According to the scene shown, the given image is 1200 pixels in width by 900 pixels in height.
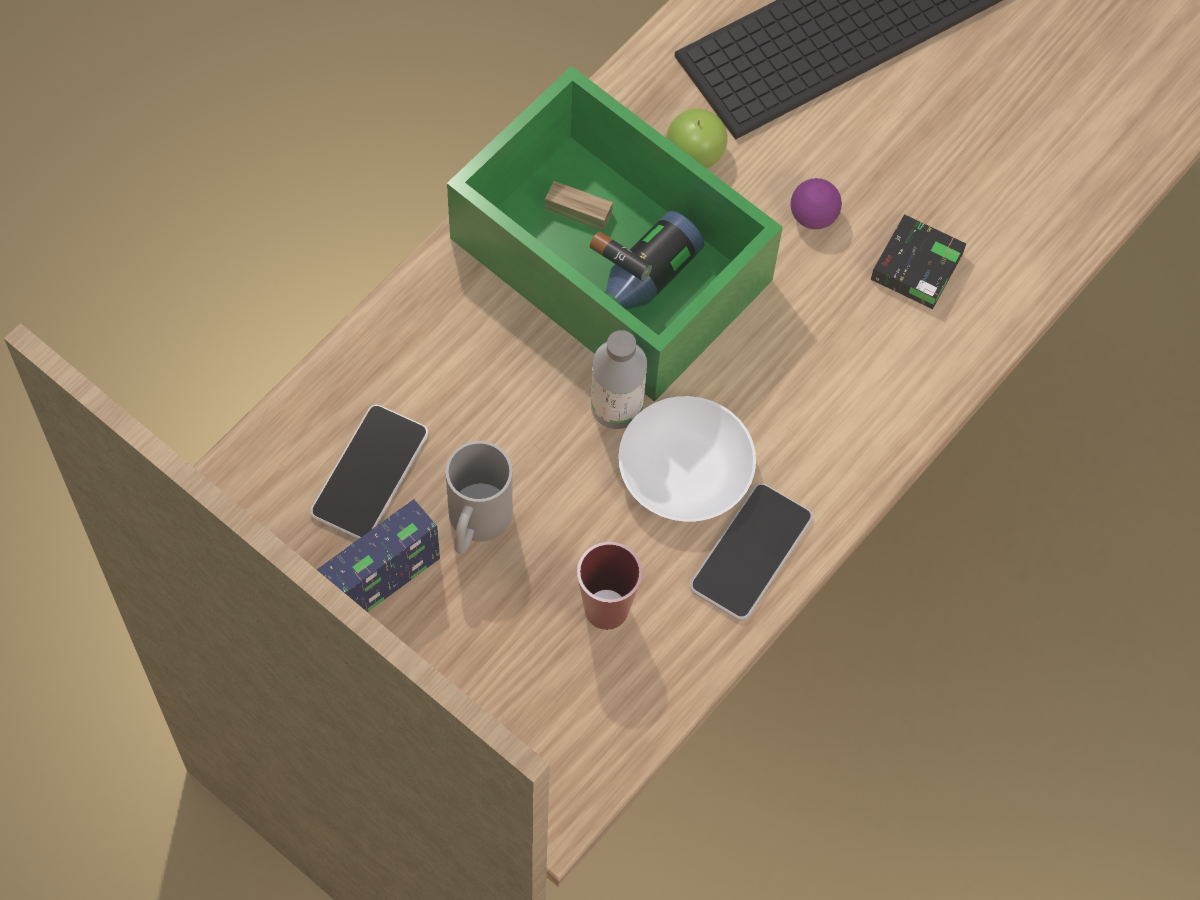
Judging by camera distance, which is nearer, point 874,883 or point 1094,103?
point 1094,103

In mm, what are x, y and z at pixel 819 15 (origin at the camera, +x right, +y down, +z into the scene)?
(254, -503, 2863)

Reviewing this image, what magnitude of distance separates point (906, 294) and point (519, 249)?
436 mm

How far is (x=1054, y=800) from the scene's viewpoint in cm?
330.6

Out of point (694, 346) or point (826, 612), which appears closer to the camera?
point (694, 346)

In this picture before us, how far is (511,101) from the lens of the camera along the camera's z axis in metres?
3.736

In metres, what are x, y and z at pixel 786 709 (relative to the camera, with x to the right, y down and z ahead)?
(0.253, 0.352, 3.349)

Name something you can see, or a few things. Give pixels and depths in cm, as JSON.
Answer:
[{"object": "block", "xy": [578, 205], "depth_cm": 273.6}, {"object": "bowl", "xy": [687, 458], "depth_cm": 263.7}]

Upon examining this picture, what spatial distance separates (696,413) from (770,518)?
0.462ft

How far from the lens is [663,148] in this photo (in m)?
2.660

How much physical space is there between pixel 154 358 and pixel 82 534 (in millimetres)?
285

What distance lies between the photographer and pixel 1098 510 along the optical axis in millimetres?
3483

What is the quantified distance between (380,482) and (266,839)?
2.690ft

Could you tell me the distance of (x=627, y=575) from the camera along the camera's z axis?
252.3cm

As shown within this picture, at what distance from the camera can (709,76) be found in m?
2.821

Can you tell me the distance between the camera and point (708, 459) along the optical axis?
8.652 ft

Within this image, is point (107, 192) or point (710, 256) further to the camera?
point (107, 192)

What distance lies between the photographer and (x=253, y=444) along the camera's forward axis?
2634 mm
